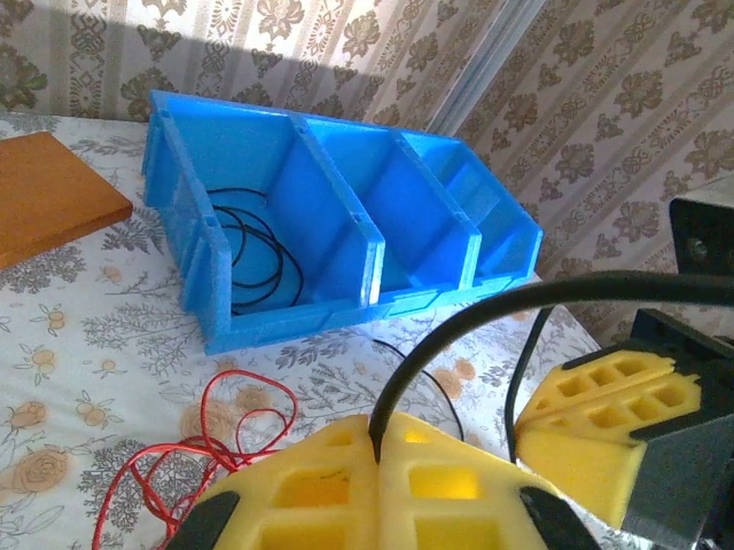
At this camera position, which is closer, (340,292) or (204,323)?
(204,323)

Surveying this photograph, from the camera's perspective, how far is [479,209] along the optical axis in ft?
2.218

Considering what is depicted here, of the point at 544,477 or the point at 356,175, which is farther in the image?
the point at 356,175

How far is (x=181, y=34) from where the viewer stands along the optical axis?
1.720 feet

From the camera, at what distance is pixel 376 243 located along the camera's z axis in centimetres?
41.6

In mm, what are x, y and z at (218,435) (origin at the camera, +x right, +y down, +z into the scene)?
(-119, 125, 347)

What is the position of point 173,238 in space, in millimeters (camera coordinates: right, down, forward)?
(-189, -35, 426)

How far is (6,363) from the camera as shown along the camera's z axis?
0.311m

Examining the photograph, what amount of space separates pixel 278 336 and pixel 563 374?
0.271m

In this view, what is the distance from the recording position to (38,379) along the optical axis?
314 millimetres

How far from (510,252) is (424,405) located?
28.2cm

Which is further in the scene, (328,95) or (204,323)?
(328,95)

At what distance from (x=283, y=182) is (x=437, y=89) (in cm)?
48.0

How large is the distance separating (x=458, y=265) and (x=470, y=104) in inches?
19.23

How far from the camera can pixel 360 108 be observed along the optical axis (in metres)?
0.783

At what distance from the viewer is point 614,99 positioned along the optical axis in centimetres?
70.3

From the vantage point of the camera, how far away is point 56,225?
38.2 cm
